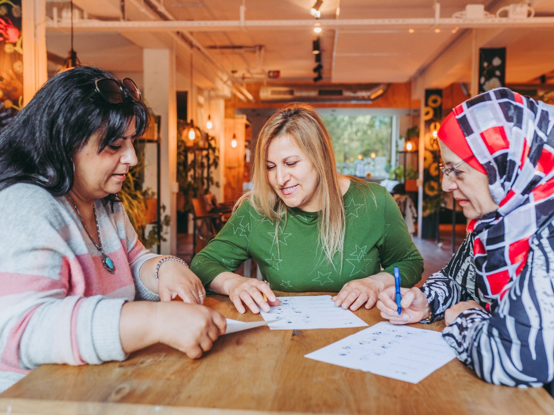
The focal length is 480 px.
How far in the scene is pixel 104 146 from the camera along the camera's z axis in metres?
1.31

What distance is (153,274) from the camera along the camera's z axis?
64.5 inches

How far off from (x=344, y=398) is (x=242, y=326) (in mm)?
361

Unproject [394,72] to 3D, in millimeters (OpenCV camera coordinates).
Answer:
(2493, -2879, 10168)

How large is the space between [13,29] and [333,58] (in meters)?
6.24

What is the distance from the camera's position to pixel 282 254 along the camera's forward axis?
2.01 meters

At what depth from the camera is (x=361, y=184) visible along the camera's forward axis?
2192 mm

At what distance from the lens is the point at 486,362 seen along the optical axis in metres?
1.01

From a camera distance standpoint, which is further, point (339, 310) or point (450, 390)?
point (339, 310)

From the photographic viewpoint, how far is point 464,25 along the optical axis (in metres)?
5.16

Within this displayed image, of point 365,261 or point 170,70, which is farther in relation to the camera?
point 170,70

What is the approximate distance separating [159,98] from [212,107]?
18.1 feet

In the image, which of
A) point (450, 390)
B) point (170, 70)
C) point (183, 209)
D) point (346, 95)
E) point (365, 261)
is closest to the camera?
point (450, 390)

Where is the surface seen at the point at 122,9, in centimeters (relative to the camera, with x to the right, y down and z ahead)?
(-180, -231, 557)

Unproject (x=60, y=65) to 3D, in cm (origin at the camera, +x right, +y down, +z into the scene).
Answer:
(-458, -301, 1014)

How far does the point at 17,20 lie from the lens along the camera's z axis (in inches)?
142

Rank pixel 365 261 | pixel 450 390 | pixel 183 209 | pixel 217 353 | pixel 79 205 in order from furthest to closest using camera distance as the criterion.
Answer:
pixel 183 209 > pixel 365 261 > pixel 79 205 > pixel 217 353 > pixel 450 390

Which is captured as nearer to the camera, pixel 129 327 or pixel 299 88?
pixel 129 327

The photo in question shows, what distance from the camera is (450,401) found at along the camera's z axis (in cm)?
92

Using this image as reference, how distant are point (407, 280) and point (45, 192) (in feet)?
4.54

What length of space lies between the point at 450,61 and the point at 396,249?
7.33 metres

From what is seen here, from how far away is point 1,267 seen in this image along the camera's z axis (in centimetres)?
101

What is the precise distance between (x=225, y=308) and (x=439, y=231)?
10268mm
